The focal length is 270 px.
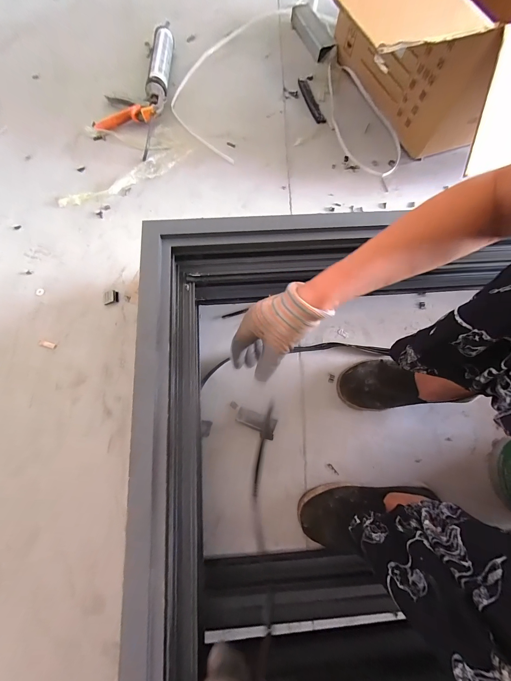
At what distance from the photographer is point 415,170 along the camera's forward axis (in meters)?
0.731

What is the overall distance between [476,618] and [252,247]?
420 millimetres

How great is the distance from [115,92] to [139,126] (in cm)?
20.7

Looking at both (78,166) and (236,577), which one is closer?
(236,577)

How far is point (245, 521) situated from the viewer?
18.94 inches

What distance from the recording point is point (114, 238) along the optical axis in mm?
620

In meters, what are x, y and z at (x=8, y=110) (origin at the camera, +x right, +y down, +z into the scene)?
(-0.695, -0.648, 0.752)

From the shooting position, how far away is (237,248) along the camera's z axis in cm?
38.7

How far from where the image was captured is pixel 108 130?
70.8 cm

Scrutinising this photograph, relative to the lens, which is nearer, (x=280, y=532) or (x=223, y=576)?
(x=223, y=576)

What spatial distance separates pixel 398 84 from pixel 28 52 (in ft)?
3.292

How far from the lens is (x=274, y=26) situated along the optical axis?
0.856 m

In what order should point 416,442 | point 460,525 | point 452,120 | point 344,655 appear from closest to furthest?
point 460,525
point 344,655
point 416,442
point 452,120

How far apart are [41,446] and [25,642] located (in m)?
0.285

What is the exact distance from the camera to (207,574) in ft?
1.383

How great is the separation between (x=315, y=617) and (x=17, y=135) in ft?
4.131

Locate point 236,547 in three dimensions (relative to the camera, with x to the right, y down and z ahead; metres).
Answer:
(-0.032, 0.357, 0.460)

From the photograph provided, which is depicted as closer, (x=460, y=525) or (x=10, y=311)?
(x=460, y=525)

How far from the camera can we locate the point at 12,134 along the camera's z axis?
736mm

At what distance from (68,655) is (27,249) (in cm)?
76.6

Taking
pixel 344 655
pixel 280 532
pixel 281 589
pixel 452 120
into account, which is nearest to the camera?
pixel 344 655

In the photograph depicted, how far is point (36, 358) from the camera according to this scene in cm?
54.6

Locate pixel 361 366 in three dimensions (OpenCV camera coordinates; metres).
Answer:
(0.210, 0.052, 0.527)
